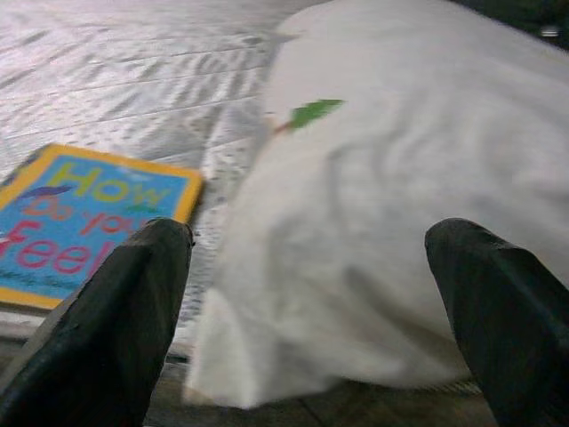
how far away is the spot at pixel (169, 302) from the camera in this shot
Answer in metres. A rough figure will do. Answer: 0.08 metres.
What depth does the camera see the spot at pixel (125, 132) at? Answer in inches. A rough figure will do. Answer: 18 inches.
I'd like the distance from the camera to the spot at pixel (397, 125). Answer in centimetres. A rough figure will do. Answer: 23 centimetres.
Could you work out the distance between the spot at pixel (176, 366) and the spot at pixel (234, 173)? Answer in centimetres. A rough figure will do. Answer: 23 centimetres.
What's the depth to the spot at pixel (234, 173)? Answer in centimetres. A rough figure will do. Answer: 42 centimetres.
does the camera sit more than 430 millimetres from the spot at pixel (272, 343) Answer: No.
